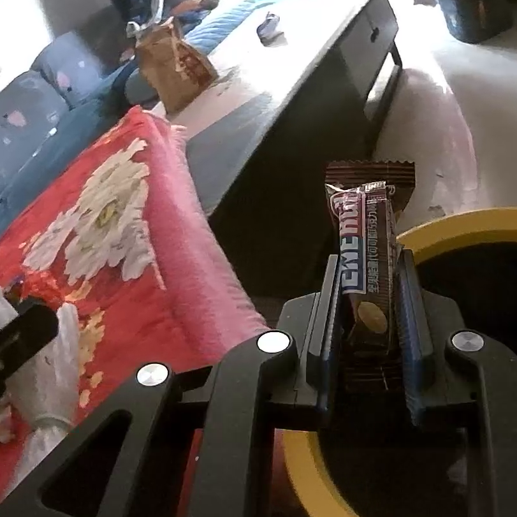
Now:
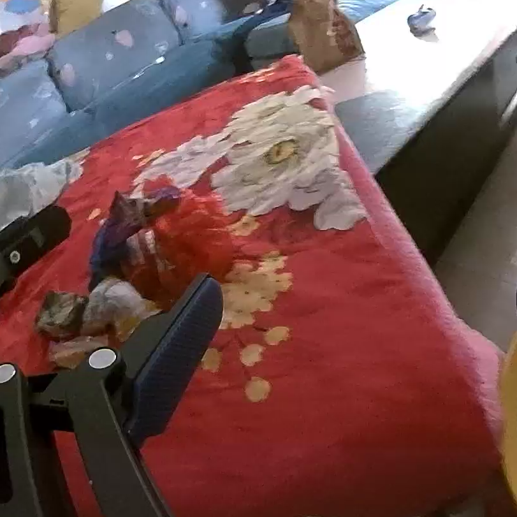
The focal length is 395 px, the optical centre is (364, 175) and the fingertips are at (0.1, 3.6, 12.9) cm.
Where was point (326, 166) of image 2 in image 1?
[129, 221]
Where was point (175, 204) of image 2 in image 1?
[21, 289]
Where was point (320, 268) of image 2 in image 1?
[121, 316]
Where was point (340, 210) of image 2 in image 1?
[136, 260]
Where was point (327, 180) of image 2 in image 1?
[129, 234]
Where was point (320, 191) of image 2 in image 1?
[124, 246]
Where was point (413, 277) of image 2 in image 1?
[185, 310]
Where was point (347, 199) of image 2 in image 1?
[140, 249]
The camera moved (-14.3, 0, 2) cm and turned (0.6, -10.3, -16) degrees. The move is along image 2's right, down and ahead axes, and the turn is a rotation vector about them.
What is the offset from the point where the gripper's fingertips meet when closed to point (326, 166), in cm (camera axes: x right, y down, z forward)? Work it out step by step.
In image 1: (129, 221)
Lens distortion: too large to triangulate
Estimated depth ≈ 37.1 cm
Right of the camera = (x - centre x) · depth / focal length = (326 - 364) · 37.1 / 395 = -3.6 cm
Down from the camera = (y - centre y) · depth / focal length = (166 - 175) · 37.1 / 395 = -0.8 cm
Offset = (right, down, depth) - fingertips = (-3.6, -0.8, 37.1) - (0.1, 3.6, 12.9) = (-3.7, -4.4, 24.2) cm
Would the fingertips close on that exact spot? no
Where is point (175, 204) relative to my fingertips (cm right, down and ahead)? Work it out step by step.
In image 1: (21, 289)
Lens distortion: too large to triangulate
Estimated depth ≈ 30.0 cm
Right of the camera ≈ -15.7 cm
Down from the camera ≈ 2.4 cm
Offset = (right, down, depth) - fingertips = (-15.7, 2.4, 30.0) - (0.1, 3.6, 12.9) = (-15.8, -1.2, 17.1) cm
Would the fingertips close on that exact spot? no
